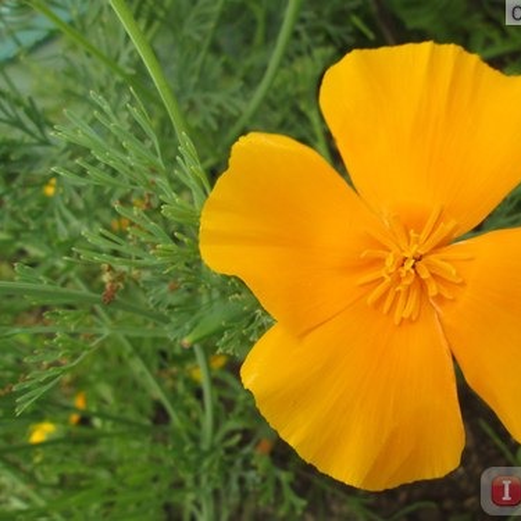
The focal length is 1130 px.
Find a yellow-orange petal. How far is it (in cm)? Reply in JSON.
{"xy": [436, 128], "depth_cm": 17.2}
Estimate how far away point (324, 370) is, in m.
0.168
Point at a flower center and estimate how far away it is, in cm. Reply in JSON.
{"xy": [410, 267], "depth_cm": 17.0}
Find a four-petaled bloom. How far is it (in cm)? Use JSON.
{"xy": [417, 273], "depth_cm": 17.2}
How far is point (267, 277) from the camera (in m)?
0.166
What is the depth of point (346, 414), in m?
0.169
